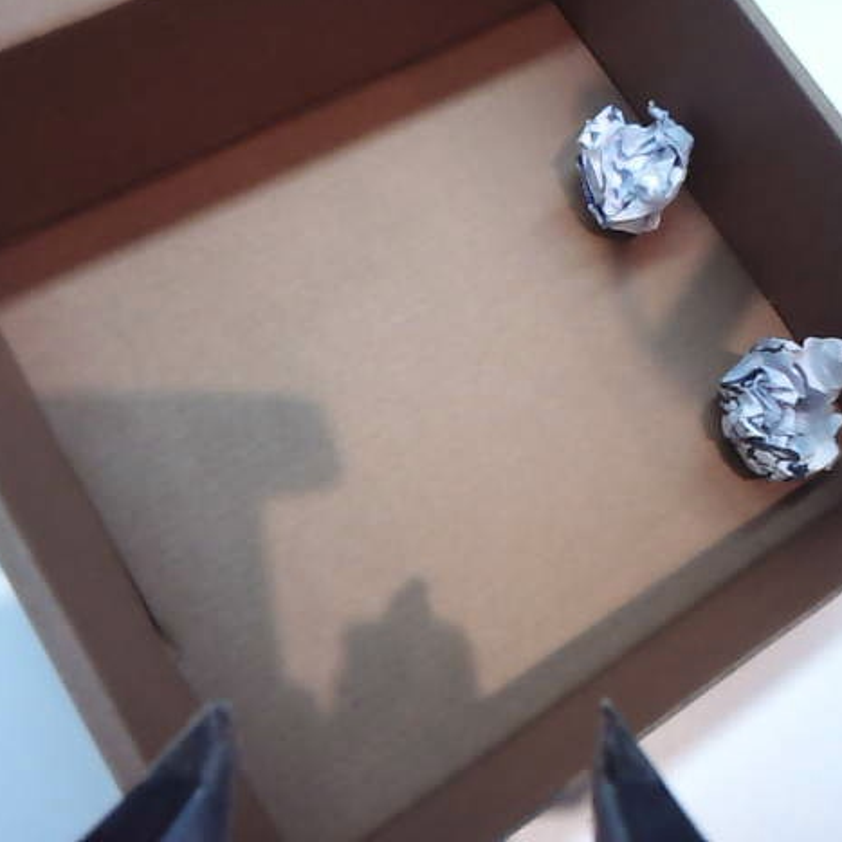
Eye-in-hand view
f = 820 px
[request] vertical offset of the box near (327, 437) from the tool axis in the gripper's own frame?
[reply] down 36 mm
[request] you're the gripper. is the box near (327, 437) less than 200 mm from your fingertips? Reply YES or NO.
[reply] YES
